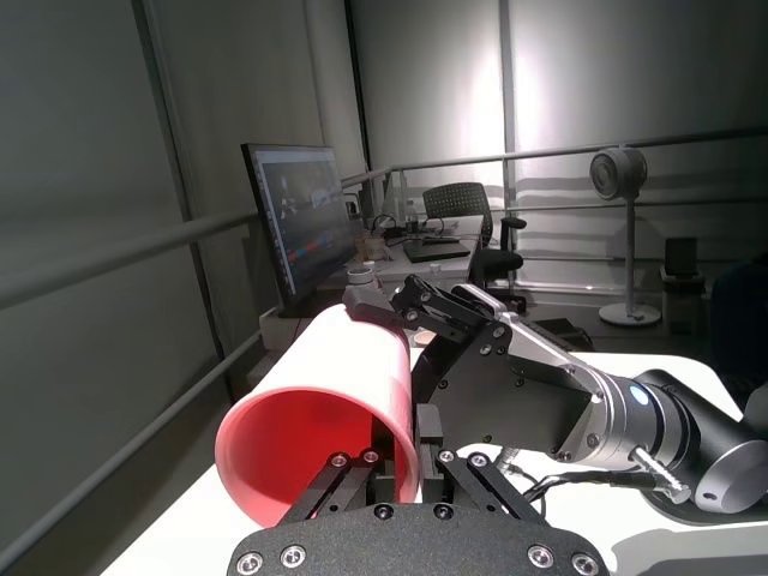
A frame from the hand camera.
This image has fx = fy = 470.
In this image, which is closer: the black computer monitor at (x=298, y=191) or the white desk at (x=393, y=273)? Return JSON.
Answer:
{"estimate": "black computer monitor"}
